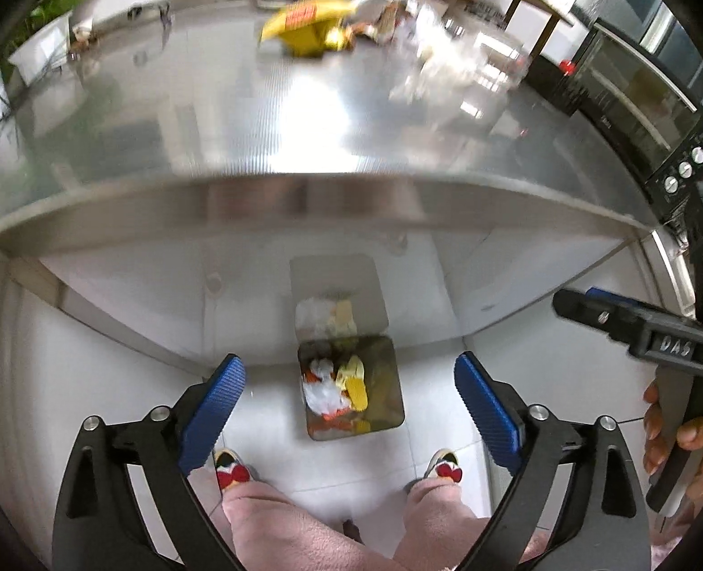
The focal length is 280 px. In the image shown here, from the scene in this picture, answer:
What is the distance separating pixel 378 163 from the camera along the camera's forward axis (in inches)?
4.93

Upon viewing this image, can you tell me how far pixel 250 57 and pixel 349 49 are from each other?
97 millimetres

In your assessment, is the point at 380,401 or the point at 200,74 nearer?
the point at 200,74

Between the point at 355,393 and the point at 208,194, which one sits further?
the point at 355,393

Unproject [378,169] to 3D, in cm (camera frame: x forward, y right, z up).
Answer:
(12.4, 1.3, 5.5)

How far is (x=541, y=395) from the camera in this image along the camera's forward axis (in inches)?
23.69

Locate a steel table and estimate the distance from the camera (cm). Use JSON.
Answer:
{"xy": [305, 138], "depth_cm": 12.3}

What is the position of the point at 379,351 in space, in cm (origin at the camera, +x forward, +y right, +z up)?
(55.8, 5.6, -13.6)

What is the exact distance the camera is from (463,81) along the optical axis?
0.711ft

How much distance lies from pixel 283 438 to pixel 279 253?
74.9cm

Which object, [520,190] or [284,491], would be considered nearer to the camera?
[520,190]

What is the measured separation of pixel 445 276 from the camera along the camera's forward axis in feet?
1.047

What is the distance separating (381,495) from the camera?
2.344 ft

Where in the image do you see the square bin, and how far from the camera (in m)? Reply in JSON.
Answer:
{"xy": [388, 395], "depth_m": 0.548}

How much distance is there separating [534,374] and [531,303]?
20.7cm

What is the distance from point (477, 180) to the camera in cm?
14.0

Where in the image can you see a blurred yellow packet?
(305, 29)

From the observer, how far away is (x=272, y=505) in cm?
48.3

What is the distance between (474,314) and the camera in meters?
0.590

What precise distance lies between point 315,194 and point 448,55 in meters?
0.220
